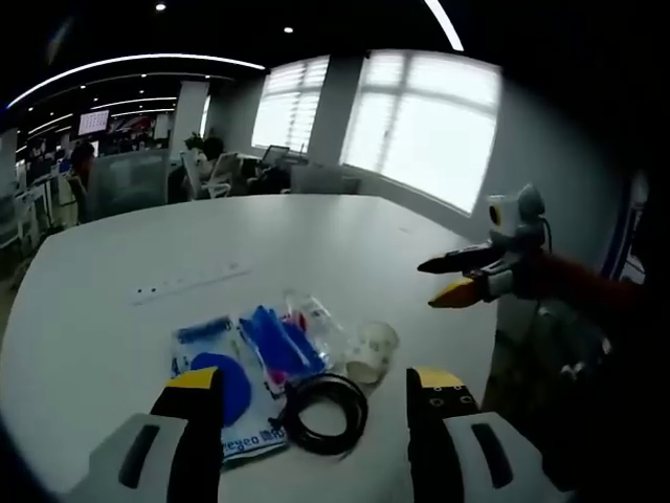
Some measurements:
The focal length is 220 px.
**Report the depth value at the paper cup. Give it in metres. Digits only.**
0.305

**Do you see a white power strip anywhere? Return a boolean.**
true

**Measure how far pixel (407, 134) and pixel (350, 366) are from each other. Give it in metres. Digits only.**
2.481

